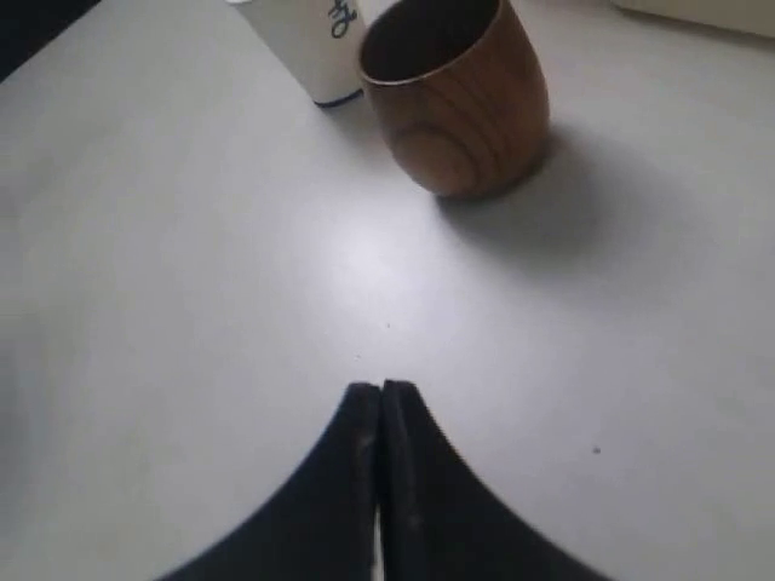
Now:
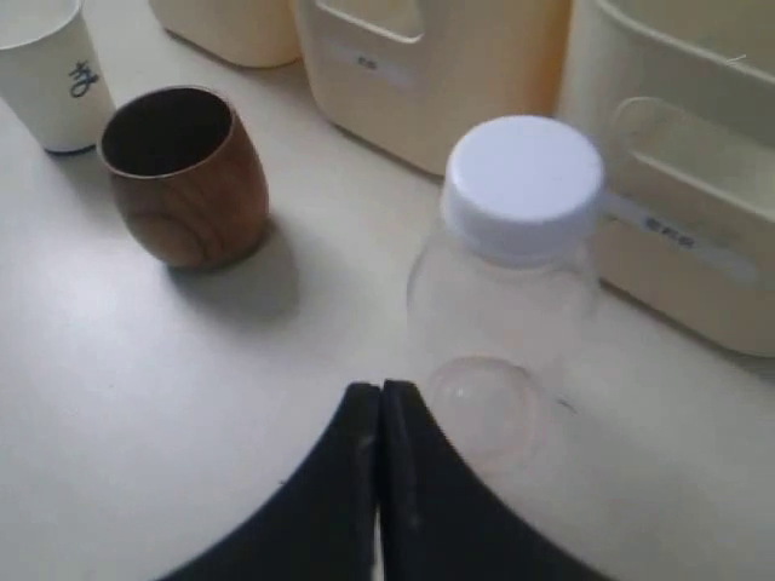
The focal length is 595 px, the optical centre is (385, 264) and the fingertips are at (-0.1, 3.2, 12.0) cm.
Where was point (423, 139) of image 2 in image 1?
[760, 3]
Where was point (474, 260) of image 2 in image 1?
out of view
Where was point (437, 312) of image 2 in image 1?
out of view
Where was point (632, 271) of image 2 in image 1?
out of view
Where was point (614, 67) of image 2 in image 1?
out of view
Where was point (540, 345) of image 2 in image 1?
out of view
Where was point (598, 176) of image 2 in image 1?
out of view
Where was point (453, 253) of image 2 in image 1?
out of view
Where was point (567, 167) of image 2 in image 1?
out of view
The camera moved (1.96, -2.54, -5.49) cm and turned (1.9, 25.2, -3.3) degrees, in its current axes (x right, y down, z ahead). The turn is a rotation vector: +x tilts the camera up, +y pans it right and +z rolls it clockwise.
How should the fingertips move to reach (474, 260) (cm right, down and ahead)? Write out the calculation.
Match in image 1: out of view, so can't triangulate
Depth by eye ≈ 15.9 cm
Right of the camera = (x - centre x) · depth / focal length = (474 - 385) · 15.9 / 595 = 2.4 cm
Down from the camera = (y - centre y) · depth / focal length = (260 - 264) · 15.9 / 595 = -0.1 cm
Offset = (right, down, depth) - fingertips = (2.4, -0.1, 15.9) - (-0.1, 3.2, 12.0) = (2.5, -3.3, 3.9) cm
Between the fingers? no
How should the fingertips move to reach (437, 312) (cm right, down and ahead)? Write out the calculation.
Match in image 1: out of view, so can't triangulate
Depth by eye ≈ 18.7 cm
Right of the camera = (x - centre x) · depth / focal length = (437 - 385) · 18.7 / 595 = 1.6 cm
Down from the camera = (y - centre y) · depth / focal length = (312 - 264) · 18.7 / 595 = 1.5 cm
Offset = (right, down, depth) - fingertips = (1.6, 1.5, 18.7) - (-0.1, 3.2, 12.0) = (1.7, -1.7, 6.7) cm
Between the fingers? no
